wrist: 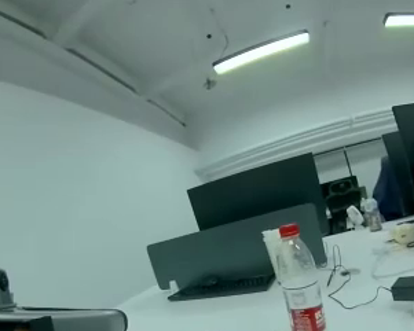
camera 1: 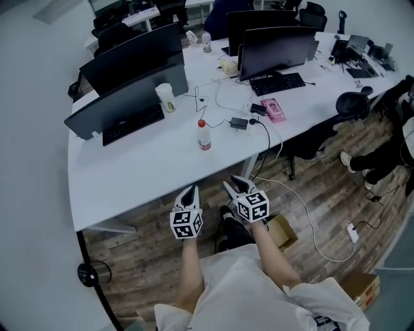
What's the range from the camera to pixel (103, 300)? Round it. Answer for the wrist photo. The z-distance from the camera to pixel (103, 300) is 1.4 metres.
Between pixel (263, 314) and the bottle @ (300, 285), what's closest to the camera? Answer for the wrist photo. Comparing pixel (263, 314) and the bottle @ (300, 285), the smaller distance from the camera belongs to the bottle @ (300, 285).
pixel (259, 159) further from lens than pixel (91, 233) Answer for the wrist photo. Yes.
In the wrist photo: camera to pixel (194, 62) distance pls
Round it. As far as I can tell, pixel (194, 62) is 3.0 metres from the camera.
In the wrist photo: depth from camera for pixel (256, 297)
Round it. Pixel (256, 297) appears at a camera distance of 0.5 metres.
